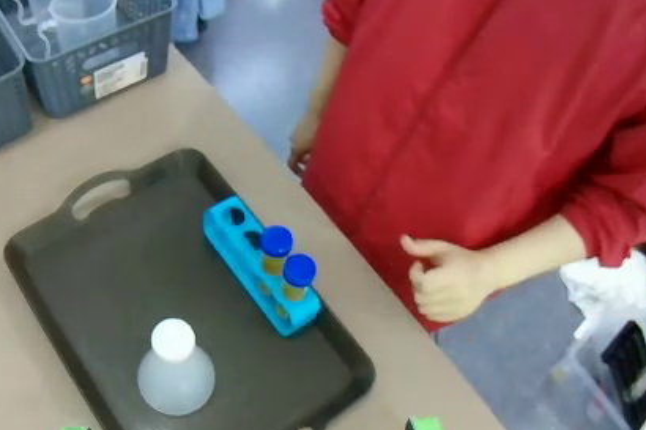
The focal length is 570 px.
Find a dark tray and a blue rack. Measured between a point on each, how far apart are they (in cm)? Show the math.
Dark tray: at (100, 278), depth: about 67.1 cm
Blue rack: at (232, 227), depth: about 64.8 cm
Difference across the image: about 16.9 cm
Depth difference = 67.1 - 64.8 = 2.3 cm
Distance = sqrt(difference across the image^2 + depth difference^2) = sqrt(16.9^2 + 2.3^2) = 17.1 cm
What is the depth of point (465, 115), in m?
0.548
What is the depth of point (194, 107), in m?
0.808
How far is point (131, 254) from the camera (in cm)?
69.0
